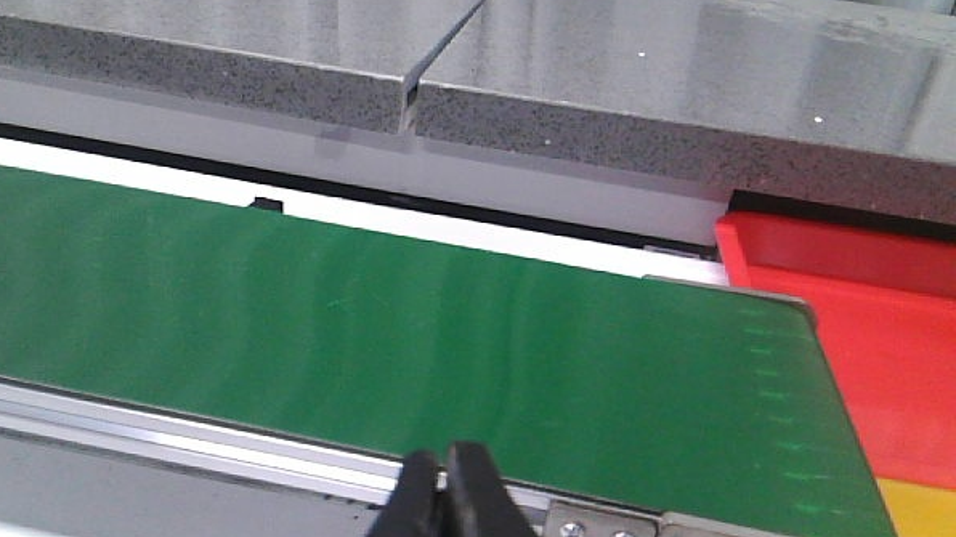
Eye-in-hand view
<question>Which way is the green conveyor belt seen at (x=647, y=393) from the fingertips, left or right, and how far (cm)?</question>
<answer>7.4cm right.</answer>
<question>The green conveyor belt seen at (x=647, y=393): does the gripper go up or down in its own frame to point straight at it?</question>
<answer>Down.</answer>
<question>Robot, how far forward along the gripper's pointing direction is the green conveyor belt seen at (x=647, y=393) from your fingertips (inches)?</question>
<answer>About 6.6in.</answer>
